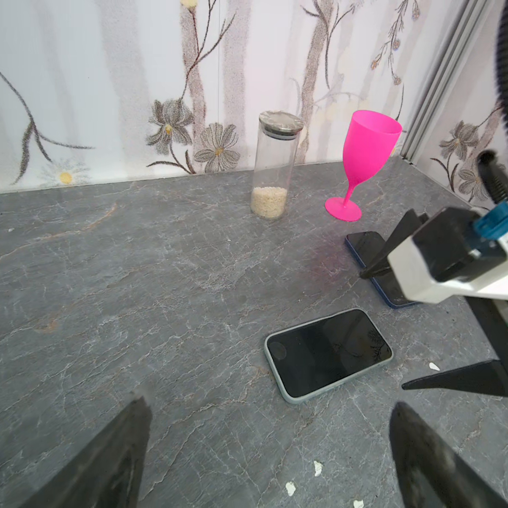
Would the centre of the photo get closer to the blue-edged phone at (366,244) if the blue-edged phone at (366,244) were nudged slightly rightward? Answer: no
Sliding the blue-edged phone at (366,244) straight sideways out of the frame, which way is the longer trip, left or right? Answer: left
